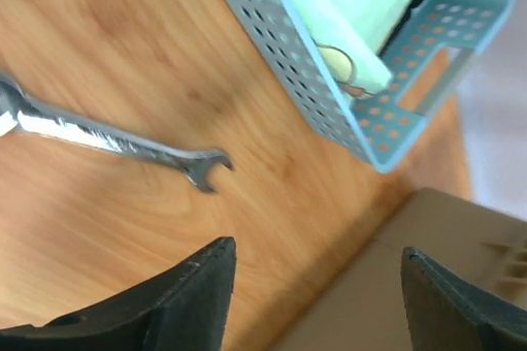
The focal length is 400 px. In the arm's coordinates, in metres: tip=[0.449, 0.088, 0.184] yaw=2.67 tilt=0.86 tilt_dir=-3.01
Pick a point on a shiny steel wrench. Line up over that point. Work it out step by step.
Shiny steel wrench: pixel (12, 109)
Spot straight below the gripper: (139, 146)
Offset right in the image ≈ -0.063 m
Offset up in the image ≈ 0.033 m
Image right, in the arm's axes = (cos(yaw), sin(yaw)) = (cos(2.67), sin(2.67)) = (-0.891, 0.454)
Image up, in the arm's axes = (-sin(yaw), cos(yaw)) = (-0.454, -0.891)
Move = offset right * image right + offset up * image up = -0.063 * (-0.891, 0.454) + 0.033 * (-0.454, -0.891) = (0.041, -0.058) m
Goal = tip + move = (0.449, 0.088) + (0.041, -0.058) = (0.490, 0.030) m
Length of the move = sqrt(0.041^2 + (-0.058)^2) = 0.071 m
Lined up already (within 0.02 m)? 0.071 >= 0.02, so no
